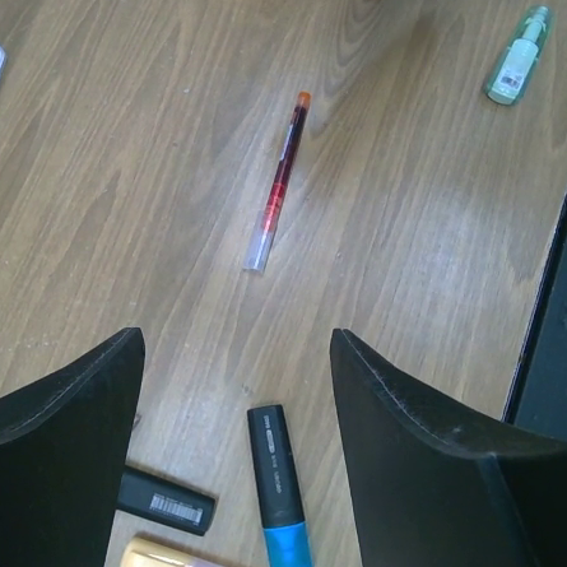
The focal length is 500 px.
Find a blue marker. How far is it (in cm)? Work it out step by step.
Position in the image: (274, 469)
Endpoints: (258, 496), (299, 489)
Apparent size = √((299 − 258)² + (496 − 489)²) = 42 px
Real size ≈ 2.6 cm
Distance = focal length × real size / apparent size = 500 × 2.6 / 42 = 31.0 cm
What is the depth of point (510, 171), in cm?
36.2
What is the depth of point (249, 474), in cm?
32.8
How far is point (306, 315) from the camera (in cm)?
34.8
